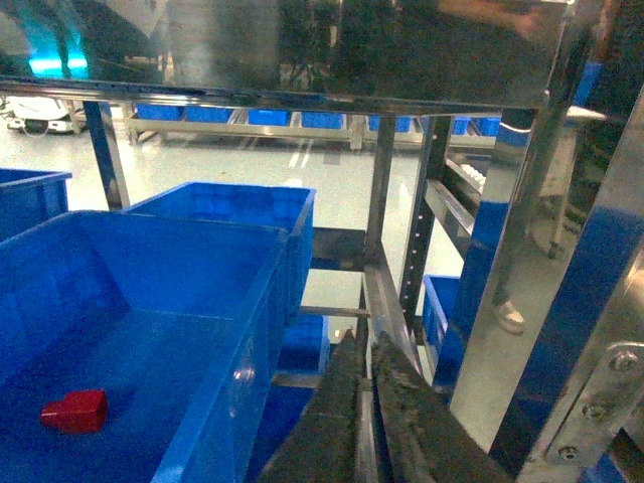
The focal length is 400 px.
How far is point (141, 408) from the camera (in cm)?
47.4
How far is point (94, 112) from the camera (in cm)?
91.4
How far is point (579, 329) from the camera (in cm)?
25.1
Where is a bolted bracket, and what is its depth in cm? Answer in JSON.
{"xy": [604, 393], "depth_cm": 26.8}
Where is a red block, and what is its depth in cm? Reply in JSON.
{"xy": [75, 411], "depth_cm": 42.3}
